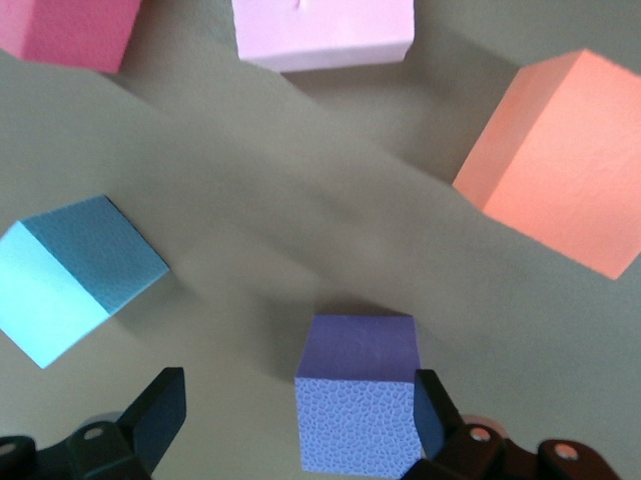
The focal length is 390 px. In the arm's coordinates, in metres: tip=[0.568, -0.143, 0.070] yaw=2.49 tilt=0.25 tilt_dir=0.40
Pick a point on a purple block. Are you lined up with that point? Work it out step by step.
Purple block: at (358, 399)
Where the gripper would land: (322, 308)
Gap right in the image: about 0.024 m
Gap up in the image: about -0.016 m
Image right, in the arm's axes = (cos(yaw), sin(yaw)) = (cos(2.49), sin(2.49)) = (-0.795, 0.606)
Image up, in the arm's axes = (-sin(yaw), cos(yaw)) = (-0.606, -0.795)
Move = gap right * image right + gap up * image up = 0.024 * (-0.795, 0.606) + (-0.016) * (-0.606, -0.795) = (-0.009, 0.027) m
Target = tip + move = (0.568, -0.143) + (-0.009, 0.027) = (0.559, -0.116) m
Distance to move = sqrt((-0.009)^2 + 0.027^2) = 0.028 m
Lined up (within 0.02 m)? 0.028 >= 0.02, so no
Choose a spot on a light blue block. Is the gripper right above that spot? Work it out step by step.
Light blue block: at (75, 275)
Where the gripper would land: (322, 308)
Gap right in the image: about -0.112 m
Gap up in the image: about 0.041 m
Image right, in the arm's axes = (cos(yaw), sin(yaw)) = (cos(2.49), sin(2.49)) = (-0.795, 0.606)
Image up, in the arm's axes = (-sin(yaw), cos(yaw)) = (-0.606, -0.795)
Move = gap right * image right + gap up * image up = -0.112 * (-0.795, 0.606) + 0.041 * (-0.606, -0.795) = (0.064, -0.100) m
Target = tip + move = (0.568, -0.143) + (0.064, -0.100) = (0.632, -0.243) m
Distance to move = sqrt(0.064^2 + (-0.100)^2) = 0.119 m
Lined up (within 0.02 m)? 0.119 >= 0.02, so no
